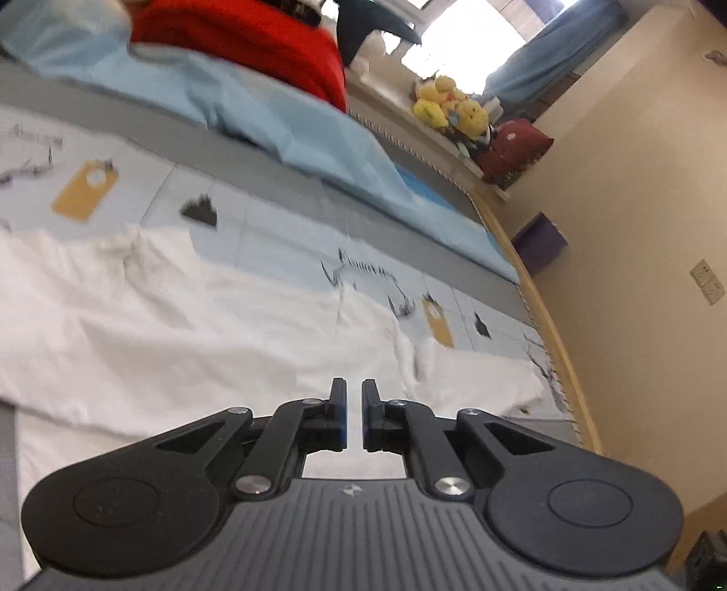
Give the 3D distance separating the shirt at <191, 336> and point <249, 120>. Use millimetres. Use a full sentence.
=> The real-world distance between the shirt at <191, 336> and point <249, 120> is approximately 479mm.
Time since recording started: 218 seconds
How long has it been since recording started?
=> It has been 218 seconds since recording started.
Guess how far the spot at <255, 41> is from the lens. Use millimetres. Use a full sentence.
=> The camera's distance to the spot at <255, 41> comes out to 508mm.
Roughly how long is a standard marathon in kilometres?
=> About 42 kilometres
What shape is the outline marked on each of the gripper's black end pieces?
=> An oval
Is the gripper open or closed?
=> The gripper is closed or very nearly closed, with its two fingertips almost touching.
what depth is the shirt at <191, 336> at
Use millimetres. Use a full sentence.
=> In this image, the depth of the shirt at <191, 336> is roughly 306mm.
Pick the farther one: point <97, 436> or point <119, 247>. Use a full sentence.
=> Between point <97, 436> and point <119, 247>, the one lying at greater depth is point <119, 247>.
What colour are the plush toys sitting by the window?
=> The plush toys by the window are yellow.
